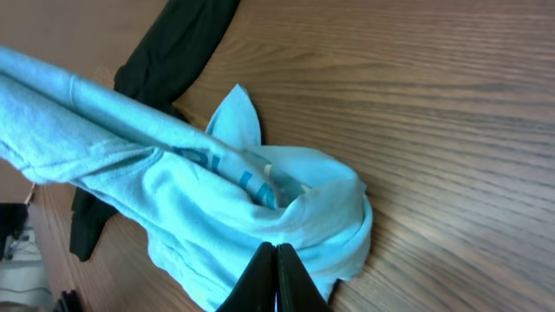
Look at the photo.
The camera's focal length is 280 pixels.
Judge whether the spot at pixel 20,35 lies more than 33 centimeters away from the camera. Yep
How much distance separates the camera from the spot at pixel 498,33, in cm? I'd estimate 21.7 centimeters.
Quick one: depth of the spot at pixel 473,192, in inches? Around 7.8 inches.
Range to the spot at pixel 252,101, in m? It's about 0.354 meters away.
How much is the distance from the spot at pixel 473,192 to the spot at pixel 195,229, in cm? Estimated: 19.6 centimeters.
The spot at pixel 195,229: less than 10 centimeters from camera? Nope
